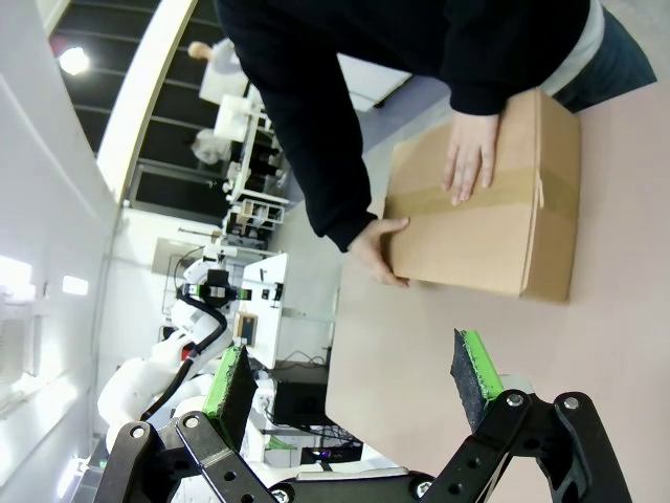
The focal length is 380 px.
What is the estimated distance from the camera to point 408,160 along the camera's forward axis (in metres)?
0.671

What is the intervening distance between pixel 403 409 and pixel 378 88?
232.9cm

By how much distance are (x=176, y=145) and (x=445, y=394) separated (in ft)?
16.124

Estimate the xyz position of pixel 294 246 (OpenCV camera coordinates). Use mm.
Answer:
(-469, -149, 4308)

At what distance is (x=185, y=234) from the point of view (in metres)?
4.754

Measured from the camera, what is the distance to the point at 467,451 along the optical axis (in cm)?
8.0

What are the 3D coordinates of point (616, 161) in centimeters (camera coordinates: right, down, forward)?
(35.4, -12.4, 38.1)

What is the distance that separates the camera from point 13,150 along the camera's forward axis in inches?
62.27

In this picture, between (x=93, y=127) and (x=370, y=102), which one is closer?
(x=370, y=102)

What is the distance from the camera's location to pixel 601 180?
0.402 m

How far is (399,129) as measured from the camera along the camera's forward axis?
2517mm

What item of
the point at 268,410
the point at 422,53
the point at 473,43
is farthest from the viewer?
the point at 268,410

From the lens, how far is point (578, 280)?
0.420m

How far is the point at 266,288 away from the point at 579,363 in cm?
183.8

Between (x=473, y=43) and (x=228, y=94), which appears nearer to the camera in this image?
(x=473, y=43)

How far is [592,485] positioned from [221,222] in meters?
5.106

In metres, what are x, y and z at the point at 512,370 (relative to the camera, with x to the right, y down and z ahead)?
(0.251, 0.157, 0.490)

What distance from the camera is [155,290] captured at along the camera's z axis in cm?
463.9

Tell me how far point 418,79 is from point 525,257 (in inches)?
92.36

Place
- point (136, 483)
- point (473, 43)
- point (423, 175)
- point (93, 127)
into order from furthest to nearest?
point (93, 127) > point (423, 175) > point (473, 43) > point (136, 483)

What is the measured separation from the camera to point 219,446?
89mm

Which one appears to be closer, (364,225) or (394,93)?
(364,225)

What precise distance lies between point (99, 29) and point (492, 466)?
18.825 feet
